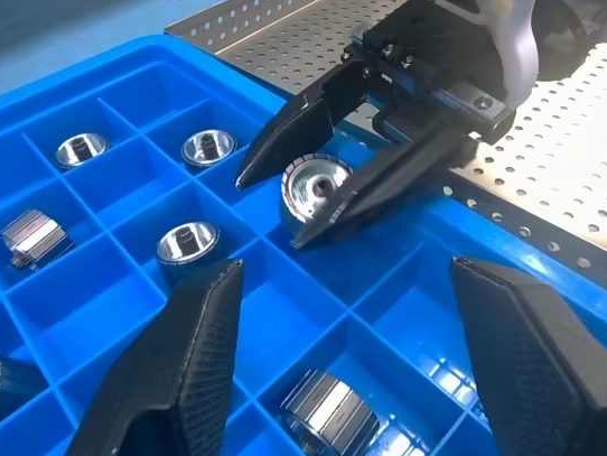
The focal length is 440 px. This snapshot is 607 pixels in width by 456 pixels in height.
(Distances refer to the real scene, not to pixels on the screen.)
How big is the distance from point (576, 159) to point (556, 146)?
19mm

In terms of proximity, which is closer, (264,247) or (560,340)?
(560,340)

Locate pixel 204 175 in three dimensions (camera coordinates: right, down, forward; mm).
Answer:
(-53, -28, 237)

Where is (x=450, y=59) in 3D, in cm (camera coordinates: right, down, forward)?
(5.5, -6.2, 16.4)

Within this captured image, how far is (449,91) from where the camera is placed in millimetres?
166

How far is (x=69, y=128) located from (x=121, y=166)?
0.164ft

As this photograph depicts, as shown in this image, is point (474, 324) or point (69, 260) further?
point (69, 260)

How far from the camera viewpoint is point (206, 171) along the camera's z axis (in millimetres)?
237

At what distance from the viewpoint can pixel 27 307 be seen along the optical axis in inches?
7.82

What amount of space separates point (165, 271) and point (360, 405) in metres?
0.11

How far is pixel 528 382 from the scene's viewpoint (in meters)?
0.07

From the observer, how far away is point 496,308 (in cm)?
8.1

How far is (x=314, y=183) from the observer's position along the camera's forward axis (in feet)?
0.61

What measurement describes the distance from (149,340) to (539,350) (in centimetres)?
6.2

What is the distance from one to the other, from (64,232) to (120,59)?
0.408 ft

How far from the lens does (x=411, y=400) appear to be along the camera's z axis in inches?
6.97

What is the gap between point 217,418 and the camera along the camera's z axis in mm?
79

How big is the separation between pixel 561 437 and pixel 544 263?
0.12 m

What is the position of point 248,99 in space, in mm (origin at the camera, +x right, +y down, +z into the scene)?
(-31, -73, 249)

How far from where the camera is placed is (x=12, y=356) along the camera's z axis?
19.9 cm

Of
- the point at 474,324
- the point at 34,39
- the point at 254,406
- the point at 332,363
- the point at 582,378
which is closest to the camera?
the point at 582,378

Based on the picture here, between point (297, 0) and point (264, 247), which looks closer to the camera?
point (264, 247)

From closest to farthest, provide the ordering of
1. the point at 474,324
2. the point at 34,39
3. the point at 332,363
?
1. the point at 474,324
2. the point at 332,363
3. the point at 34,39
